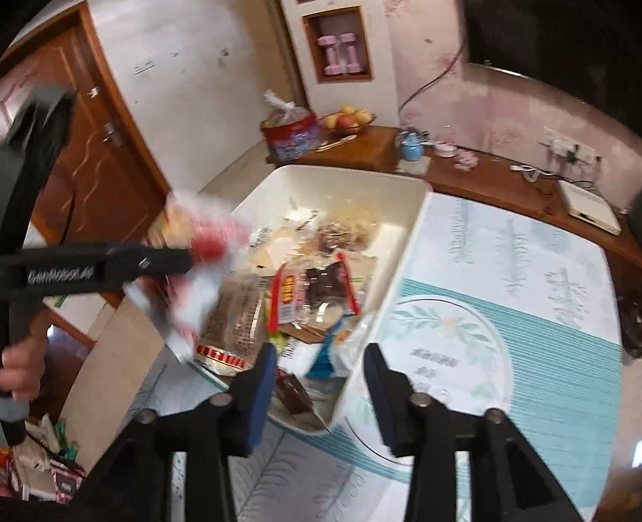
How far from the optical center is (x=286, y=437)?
226 millimetres

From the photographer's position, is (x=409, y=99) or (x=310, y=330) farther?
(x=409, y=99)

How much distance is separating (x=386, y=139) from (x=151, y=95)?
5.244 feet

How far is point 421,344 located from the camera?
0.27 metres

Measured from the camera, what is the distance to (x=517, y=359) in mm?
220

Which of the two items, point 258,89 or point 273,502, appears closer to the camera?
point 273,502

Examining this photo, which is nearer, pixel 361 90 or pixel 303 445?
pixel 303 445

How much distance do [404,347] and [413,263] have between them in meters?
0.12

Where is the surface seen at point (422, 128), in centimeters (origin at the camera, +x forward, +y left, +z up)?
(114.9, -51.7, 68.9)

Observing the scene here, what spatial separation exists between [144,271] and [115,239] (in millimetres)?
1956

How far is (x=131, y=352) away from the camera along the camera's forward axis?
1.14 meters

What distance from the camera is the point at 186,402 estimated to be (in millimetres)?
269

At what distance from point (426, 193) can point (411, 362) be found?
0.20 metres

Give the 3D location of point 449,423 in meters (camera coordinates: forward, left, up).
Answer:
(0.059, -0.038, -0.047)

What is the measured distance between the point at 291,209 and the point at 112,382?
59.27 inches

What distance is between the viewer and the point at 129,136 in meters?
1.25

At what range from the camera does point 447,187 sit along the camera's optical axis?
921 mm

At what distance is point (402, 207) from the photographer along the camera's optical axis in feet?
1.17

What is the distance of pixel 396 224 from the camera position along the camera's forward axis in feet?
1.26

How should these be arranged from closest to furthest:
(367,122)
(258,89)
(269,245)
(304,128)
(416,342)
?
(416,342) → (269,245) → (304,128) → (367,122) → (258,89)

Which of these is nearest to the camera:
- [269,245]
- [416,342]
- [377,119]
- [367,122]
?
[416,342]

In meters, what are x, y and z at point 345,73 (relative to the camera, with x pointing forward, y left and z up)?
(1.039, -0.121, 0.931)

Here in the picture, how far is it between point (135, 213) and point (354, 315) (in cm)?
202.3
